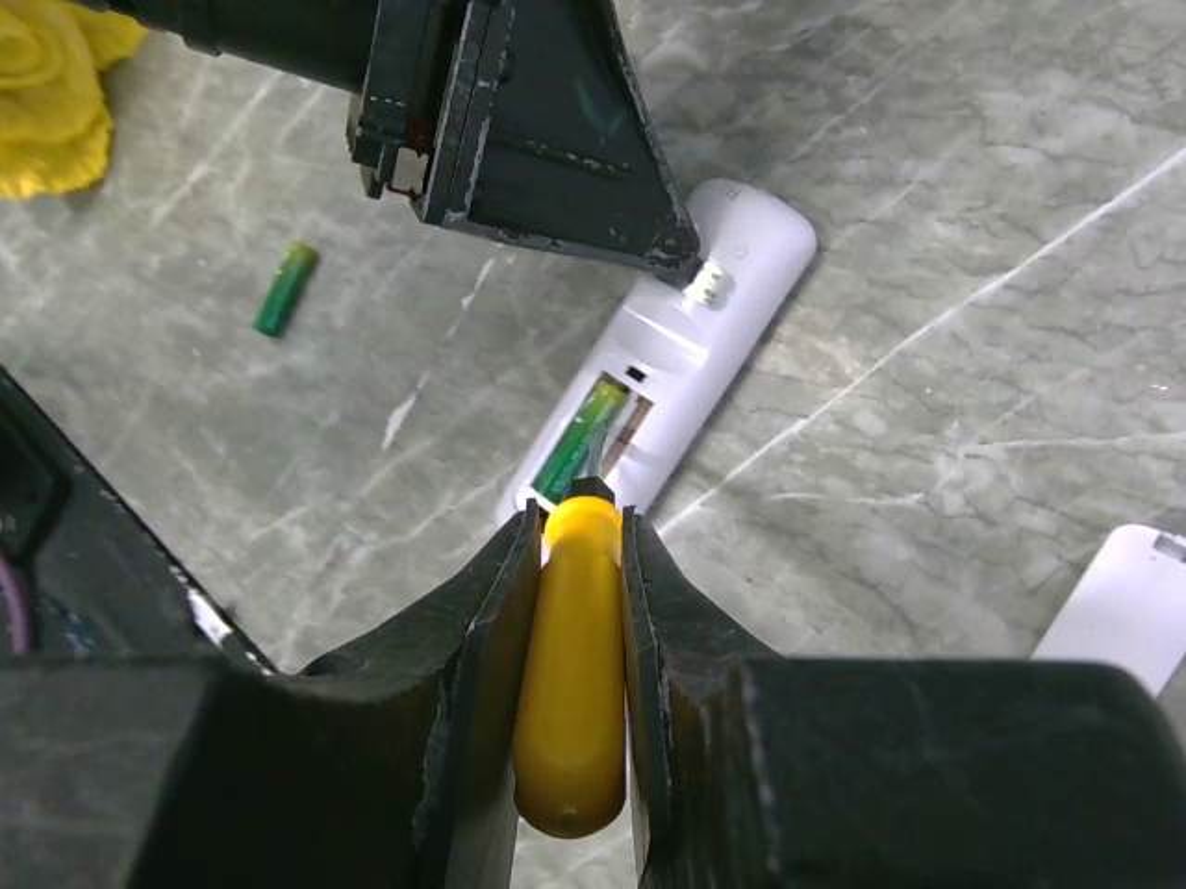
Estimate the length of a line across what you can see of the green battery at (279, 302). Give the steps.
Real size ≈ 4.3 cm
Endpoints: (264, 334), (308, 246)
Size in the image = √((308 − 264)² + (334 − 246)²) = 98 px
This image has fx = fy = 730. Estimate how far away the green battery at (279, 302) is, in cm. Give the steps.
Depth = focal length × real size / size in the image = 730 × 4.3 / 98 = 32.0 cm
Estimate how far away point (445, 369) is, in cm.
28.5
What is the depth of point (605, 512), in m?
0.158
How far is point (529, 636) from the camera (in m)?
0.119
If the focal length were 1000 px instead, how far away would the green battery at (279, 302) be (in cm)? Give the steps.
Depth = focal length × real size / size in the image = 1000 × 4.3 / 98 = 43.9 cm
